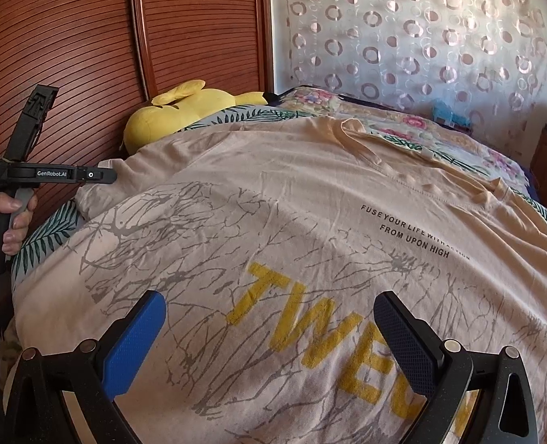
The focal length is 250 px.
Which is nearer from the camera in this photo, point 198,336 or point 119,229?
point 198,336

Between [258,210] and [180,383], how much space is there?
148 mm

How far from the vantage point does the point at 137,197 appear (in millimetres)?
236

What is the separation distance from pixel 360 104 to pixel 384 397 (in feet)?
4.65

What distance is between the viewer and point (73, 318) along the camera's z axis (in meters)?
0.13

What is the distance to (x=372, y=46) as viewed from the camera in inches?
56.42

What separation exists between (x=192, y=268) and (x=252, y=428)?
4.62 inches

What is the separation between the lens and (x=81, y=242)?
7.43 inches

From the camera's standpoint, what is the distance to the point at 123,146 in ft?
2.32

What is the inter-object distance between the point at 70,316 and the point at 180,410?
115mm

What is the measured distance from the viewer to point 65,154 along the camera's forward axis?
1.748 ft

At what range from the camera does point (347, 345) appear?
0.13 m

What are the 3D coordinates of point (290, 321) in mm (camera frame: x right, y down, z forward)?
(10, 60, 143)

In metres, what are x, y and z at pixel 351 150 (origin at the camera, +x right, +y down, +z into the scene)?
(0.095, -0.086, 0.283)

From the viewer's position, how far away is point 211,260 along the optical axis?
0.18m

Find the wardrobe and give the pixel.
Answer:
(69, 29)

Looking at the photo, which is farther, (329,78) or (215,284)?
(329,78)
